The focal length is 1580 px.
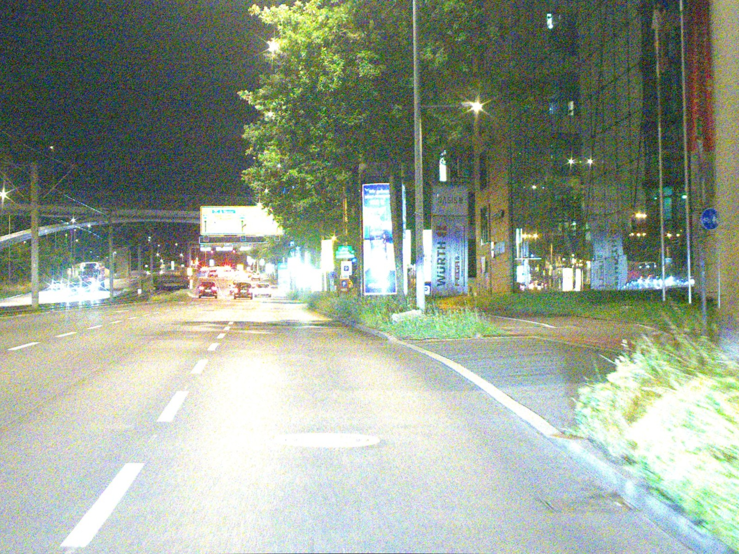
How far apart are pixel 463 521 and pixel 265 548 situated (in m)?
1.33

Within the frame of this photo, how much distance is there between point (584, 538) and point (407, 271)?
40.5 m

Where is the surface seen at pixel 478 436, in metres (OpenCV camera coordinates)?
(0.90, 1.31, 13.07)

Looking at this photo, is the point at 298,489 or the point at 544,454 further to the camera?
the point at 544,454

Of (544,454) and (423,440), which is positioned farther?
(423,440)

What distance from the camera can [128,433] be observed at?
42.8 ft

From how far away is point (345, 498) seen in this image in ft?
31.9

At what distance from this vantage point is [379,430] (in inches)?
527

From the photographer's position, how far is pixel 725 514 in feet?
25.4

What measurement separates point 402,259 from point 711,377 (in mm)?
38061

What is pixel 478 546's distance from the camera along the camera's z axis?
824 cm

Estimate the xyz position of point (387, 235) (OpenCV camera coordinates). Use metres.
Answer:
(0.57, -1.27, 49.07)

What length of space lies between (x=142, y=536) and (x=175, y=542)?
0.27 metres

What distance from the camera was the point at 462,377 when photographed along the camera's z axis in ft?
63.2

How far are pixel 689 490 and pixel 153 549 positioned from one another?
279 cm

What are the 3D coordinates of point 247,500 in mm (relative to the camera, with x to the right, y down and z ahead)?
(-744, 1352, 9622)

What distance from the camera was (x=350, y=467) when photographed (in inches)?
442

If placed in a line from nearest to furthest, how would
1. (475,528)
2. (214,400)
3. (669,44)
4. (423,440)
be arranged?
(475,528), (423,440), (214,400), (669,44)

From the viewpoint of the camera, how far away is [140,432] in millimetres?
13107

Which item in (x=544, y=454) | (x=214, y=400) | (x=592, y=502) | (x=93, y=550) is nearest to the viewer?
(x=93, y=550)

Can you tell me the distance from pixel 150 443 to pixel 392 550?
14.8 feet

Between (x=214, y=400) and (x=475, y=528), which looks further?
(x=214, y=400)

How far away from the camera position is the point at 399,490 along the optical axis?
1018 centimetres
